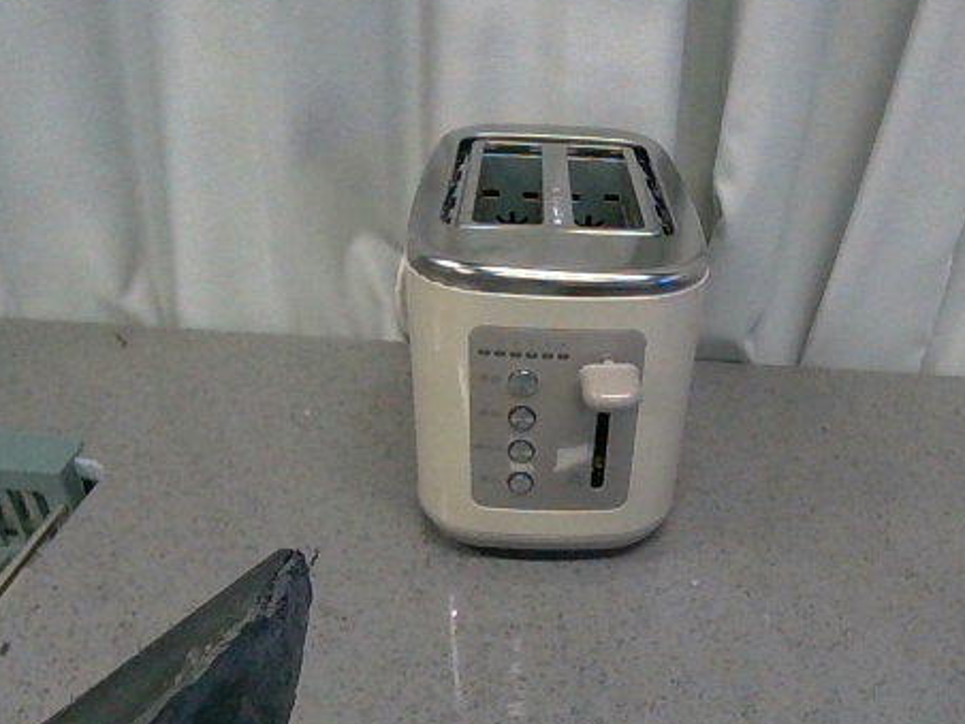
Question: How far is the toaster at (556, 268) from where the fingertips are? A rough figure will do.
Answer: 12 inches

